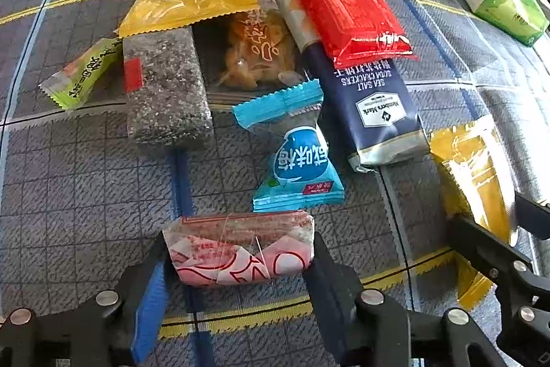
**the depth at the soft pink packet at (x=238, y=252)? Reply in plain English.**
The soft pink packet at (x=238, y=252) appears at a camera distance of 98 mm.

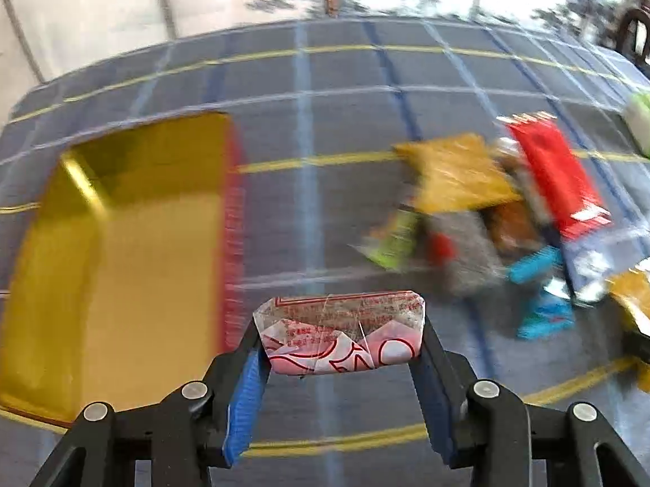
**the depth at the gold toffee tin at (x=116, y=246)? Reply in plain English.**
The gold toffee tin at (x=116, y=246) appears at a camera distance of 241 mm.

